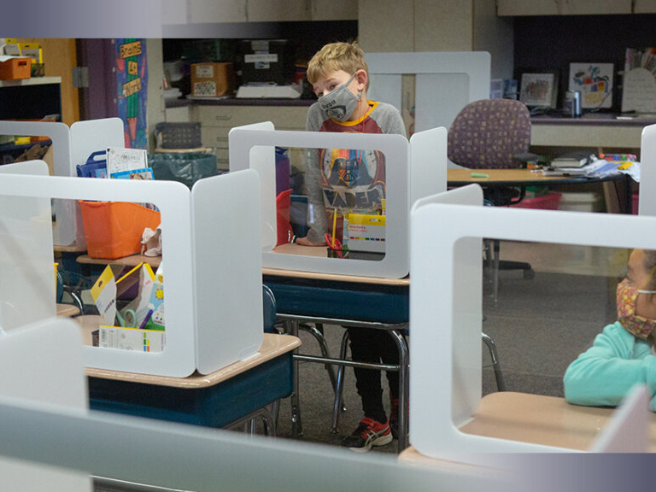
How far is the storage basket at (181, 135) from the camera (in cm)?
710.9
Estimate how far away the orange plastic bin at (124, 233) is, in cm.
236.5
